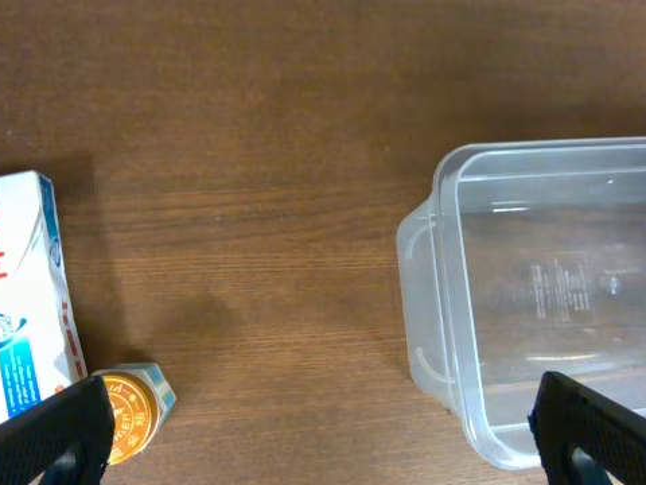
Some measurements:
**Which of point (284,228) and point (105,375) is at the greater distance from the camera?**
The farther one is point (284,228).

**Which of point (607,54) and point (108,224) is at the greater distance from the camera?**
The farther one is point (607,54).

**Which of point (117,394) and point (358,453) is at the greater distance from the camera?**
The farther one is point (358,453).

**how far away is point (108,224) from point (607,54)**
37.3 cm

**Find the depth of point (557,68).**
Point (557,68) sits about 31.8 cm away.

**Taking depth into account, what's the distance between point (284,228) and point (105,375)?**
The distance is about 12.5 cm.

